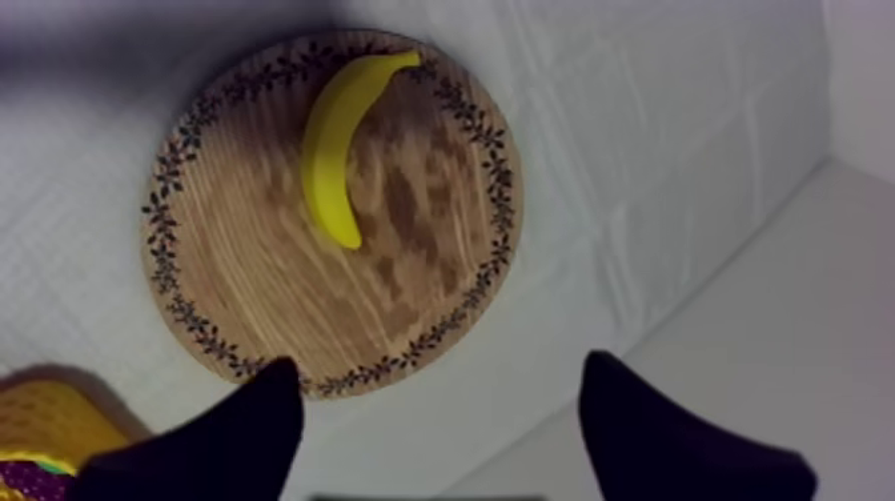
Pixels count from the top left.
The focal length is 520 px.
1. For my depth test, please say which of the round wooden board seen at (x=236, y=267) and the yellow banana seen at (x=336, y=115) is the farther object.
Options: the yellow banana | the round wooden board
the round wooden board
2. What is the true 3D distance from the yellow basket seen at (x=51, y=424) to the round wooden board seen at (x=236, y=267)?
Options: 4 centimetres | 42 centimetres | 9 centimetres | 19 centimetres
19 centimetres
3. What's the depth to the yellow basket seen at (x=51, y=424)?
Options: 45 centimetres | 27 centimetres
27 centimetres
